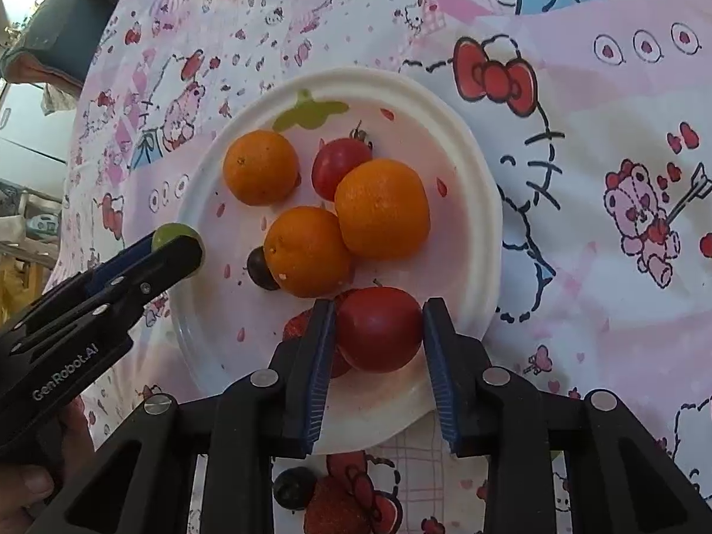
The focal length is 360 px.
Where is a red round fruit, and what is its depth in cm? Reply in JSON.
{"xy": [380, 336], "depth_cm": 11.2}
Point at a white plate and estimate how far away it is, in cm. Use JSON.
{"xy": [480, 204], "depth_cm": 13.8}
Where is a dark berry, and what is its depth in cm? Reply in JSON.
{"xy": [293, 487], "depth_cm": 14.4}
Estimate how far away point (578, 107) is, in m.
0.130
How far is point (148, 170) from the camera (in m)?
0.257
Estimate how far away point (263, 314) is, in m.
0.196
